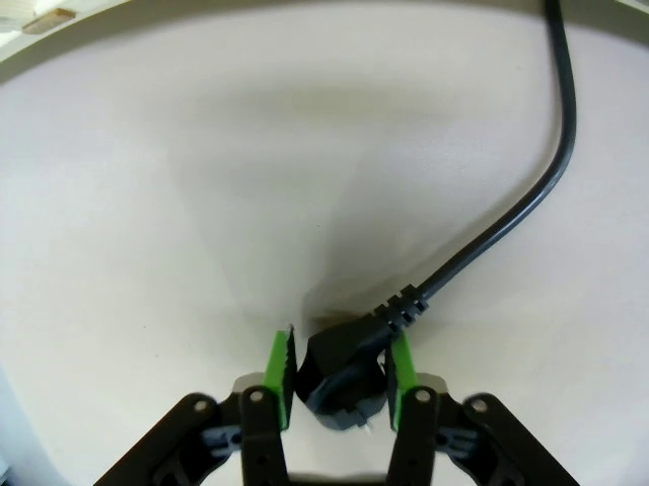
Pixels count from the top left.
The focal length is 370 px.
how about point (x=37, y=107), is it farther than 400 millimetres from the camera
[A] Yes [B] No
[B]
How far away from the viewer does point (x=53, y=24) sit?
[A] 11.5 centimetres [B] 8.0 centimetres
[B]
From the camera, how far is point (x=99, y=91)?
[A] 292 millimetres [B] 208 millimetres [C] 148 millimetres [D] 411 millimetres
[C]
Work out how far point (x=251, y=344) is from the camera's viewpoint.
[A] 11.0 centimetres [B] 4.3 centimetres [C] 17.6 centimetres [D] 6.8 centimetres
[C]
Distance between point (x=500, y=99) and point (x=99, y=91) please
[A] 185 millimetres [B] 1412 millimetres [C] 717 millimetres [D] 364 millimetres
[A]
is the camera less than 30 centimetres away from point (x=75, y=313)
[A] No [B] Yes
[B]
